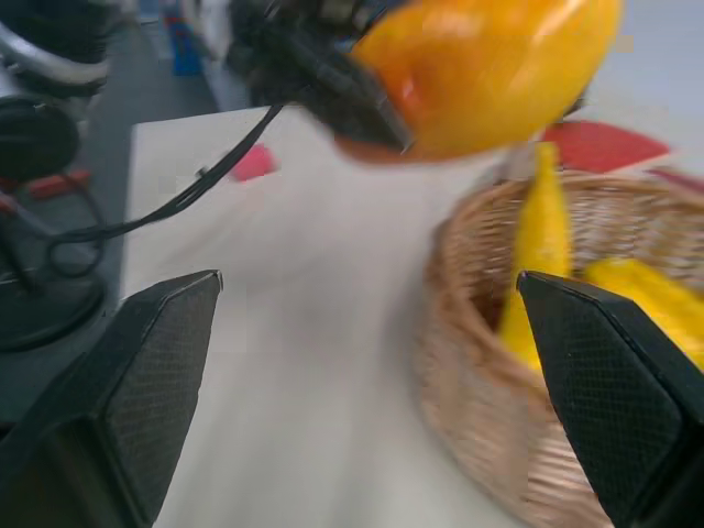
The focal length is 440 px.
[INFO] closer: the spot at 638,282 or the spot at 175,455: the spot at 175,455
[INFO] the spot at 638,282 → the spot at 620,491 length: 254 mm
[INFO] the spot at 463,482 camera range: 227 mm
